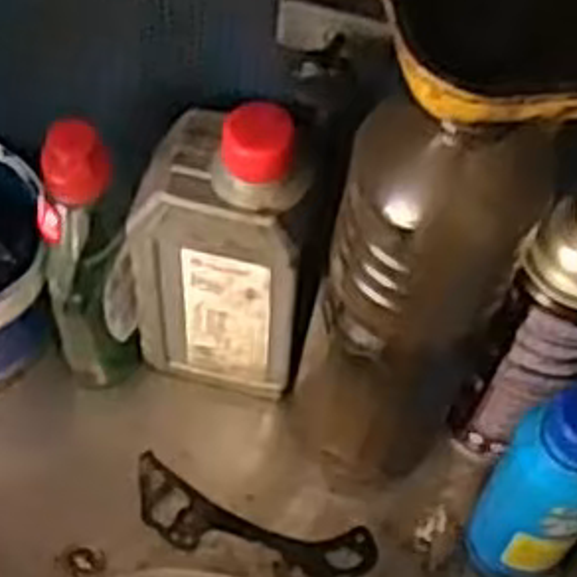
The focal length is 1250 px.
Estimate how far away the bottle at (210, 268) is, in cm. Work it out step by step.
Edge pixels: (247, 102), (212, 384)
Real size ~ 13.4 cm
Size in the image = sqrt((247 - 212)**2 + (384 - 102)**2) = 284 px
Depth = focal length * real size / size in the image = 1250 * 13.4 / 284 = 59.0 cm
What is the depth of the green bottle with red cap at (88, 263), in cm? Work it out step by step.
Edge pixels: (64, 117), (101, 386)
Real size ~ 13.2 cm
Size in the image = sqrt((101 - 64)**2 + (386 - 117)**2) = 272 px
Depth = focal length * real size / size in the image = 1250 * 13.2 / 272 = 60.7 cm
